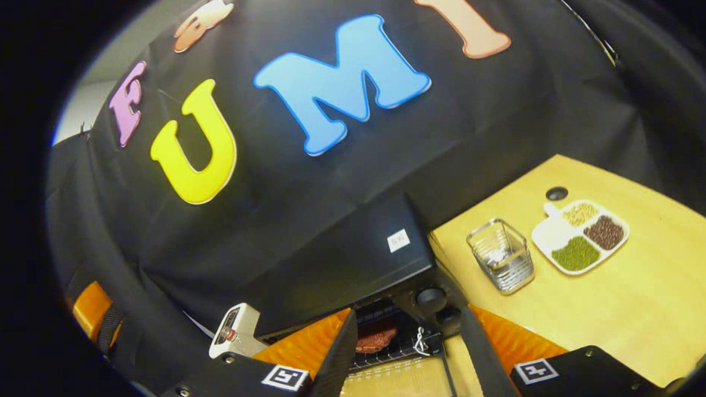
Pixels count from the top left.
> How much more distant than pixel (376, 392) is pixel (539, 56) (mm)?
Approximately 96 mm.
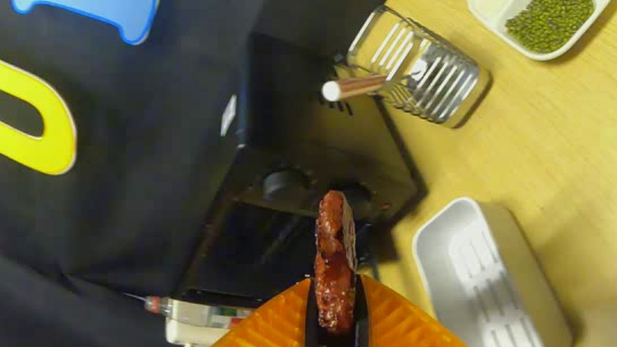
> How much more distant than pixel (598, 114) is pixel (208, 105) (mm)?
Approximately 401 mm.
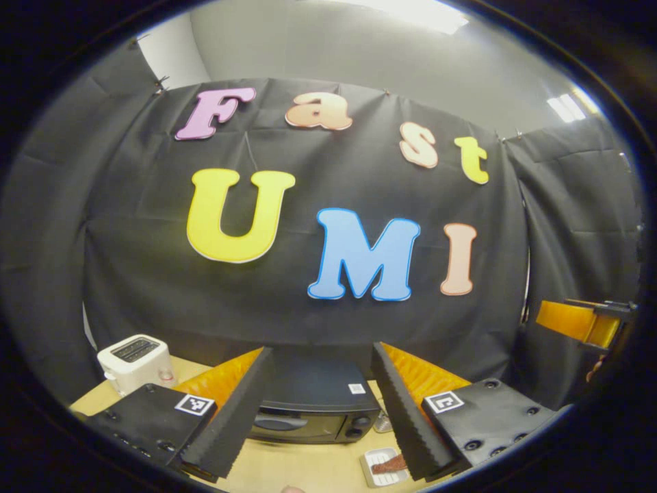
> How much more distant than pixel (224, 335) is pixel (413, 171) (mm)?
Approximately 114 mm.
